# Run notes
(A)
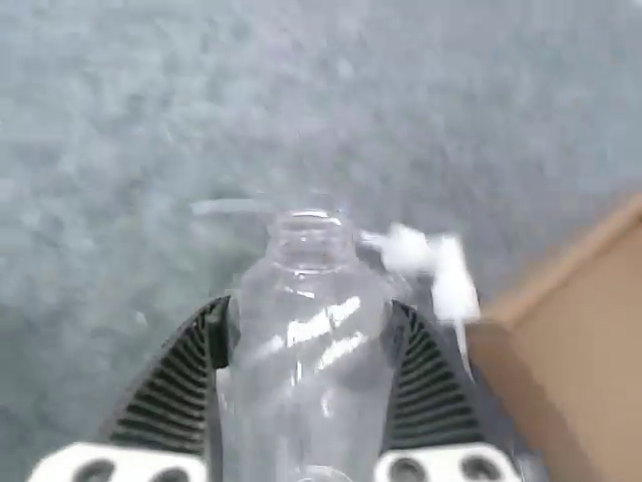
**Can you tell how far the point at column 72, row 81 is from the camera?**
25.6 cm.

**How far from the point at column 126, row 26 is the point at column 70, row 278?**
15.4 cm.

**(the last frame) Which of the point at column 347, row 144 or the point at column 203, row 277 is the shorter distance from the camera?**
The point at column 203, row 277.

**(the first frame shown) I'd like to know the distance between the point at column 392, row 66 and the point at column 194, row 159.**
14.1 cm.

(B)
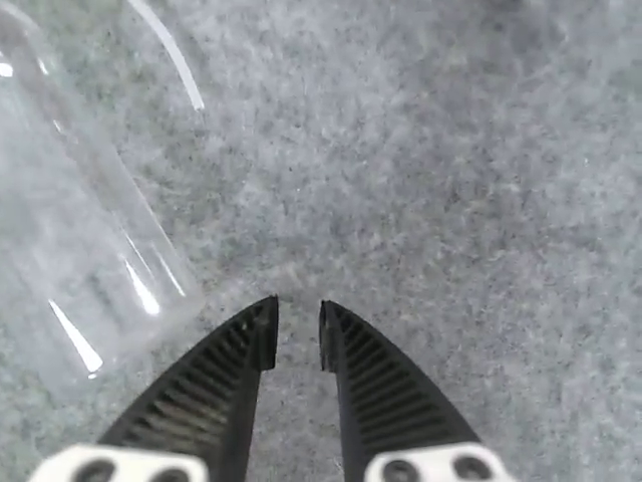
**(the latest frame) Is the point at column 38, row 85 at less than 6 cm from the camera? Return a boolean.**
False

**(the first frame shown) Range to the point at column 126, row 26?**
27.1 cm.

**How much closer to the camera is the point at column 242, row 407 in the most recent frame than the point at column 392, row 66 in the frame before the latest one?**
20.3 cm.

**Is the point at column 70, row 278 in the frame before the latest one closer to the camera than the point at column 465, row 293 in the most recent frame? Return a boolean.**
False

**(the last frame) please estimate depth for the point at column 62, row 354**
13.9 cm.

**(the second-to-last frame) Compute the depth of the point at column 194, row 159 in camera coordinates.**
25.5 cm.

